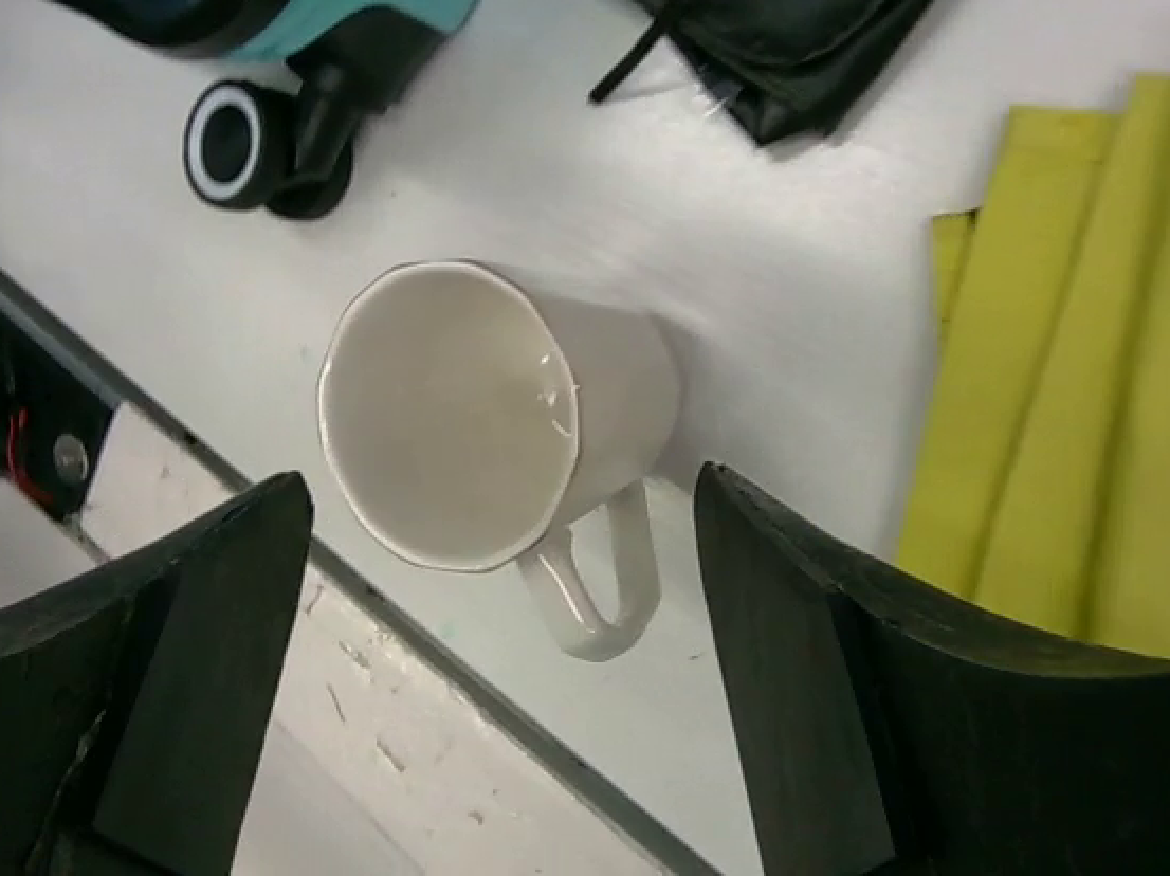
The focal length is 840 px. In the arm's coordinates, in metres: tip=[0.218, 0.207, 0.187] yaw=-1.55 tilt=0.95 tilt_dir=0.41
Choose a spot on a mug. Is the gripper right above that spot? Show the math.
Mug: at (464, 411)
Where the gripper would land: (735, 418)
Offset right in the image ≈ -0.063 m
Offset up in the image ≈ 0.005 m
Image right, in the arm's axes = (cos(yaw), sin(yaw)) = (cos(-1.55), sin(-1.55)) = (0.021, -1.000)
Image up, in the arm's axes = (-sin(yaw), cos(yaw)) = (1.000, 0.021)
Move = offset right * image right + offset up * image up = -0.063 * (0.021, -1.000) + 0.005 * (1.000, 0.021) = (0.004, 0.063) m
Target = tip + move = (0.218, 0.207) + (0.004, 0.063) = (0.222, 0.270) m
Distance to move = sqrt(0.004^2 + 0.063^2) = 0.063 m
Lined up (within 0.02 m)? 0.063 >= 0.02, so no
